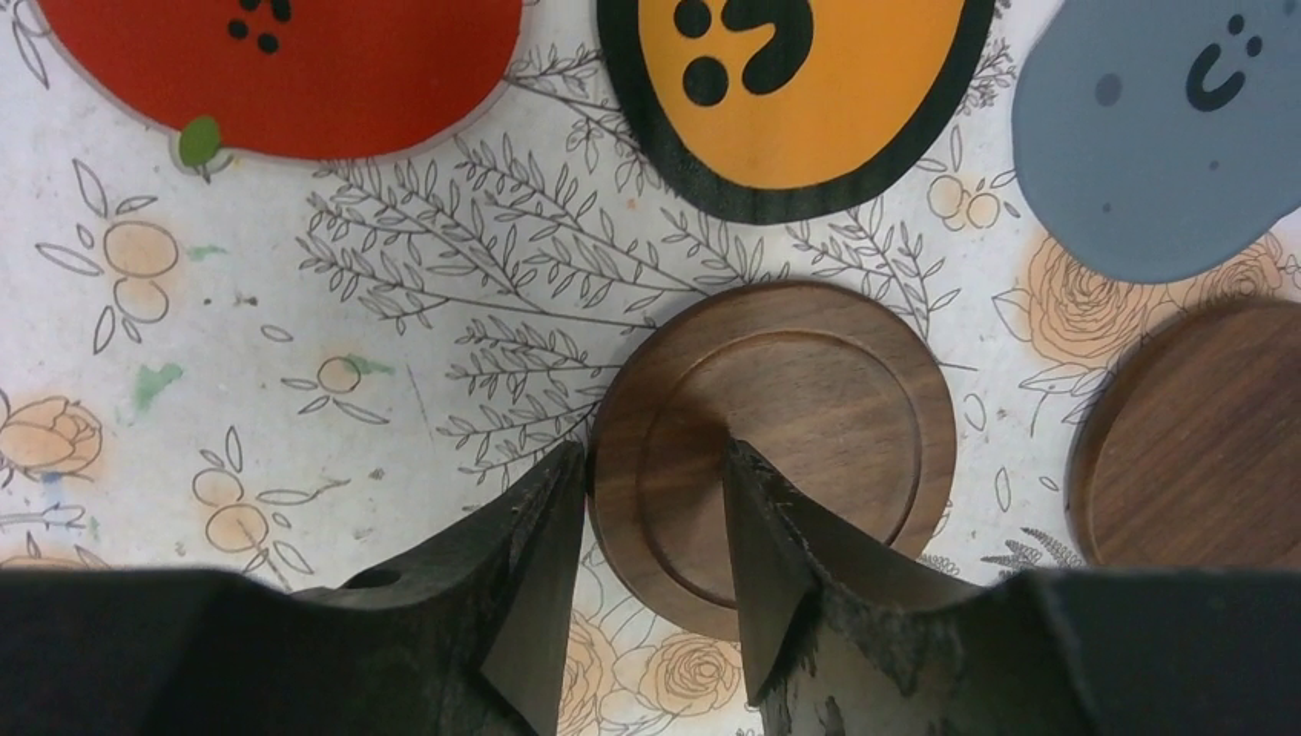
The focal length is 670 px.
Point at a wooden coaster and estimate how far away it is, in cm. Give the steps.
Position in the image: (787, 367)
Edge pixels: (595, 527), (937, 369)
Apparent span = sqrt((937 - 595)^2 + (527 - 369)^2) = 377 px
Real span: about 8.9 cm
Depth = focal length * real span / apparent span = 670 * 8.9 / 377 = 15.8 cm
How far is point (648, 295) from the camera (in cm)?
14.7
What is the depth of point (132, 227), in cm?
12.7
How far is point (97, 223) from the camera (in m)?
0.126
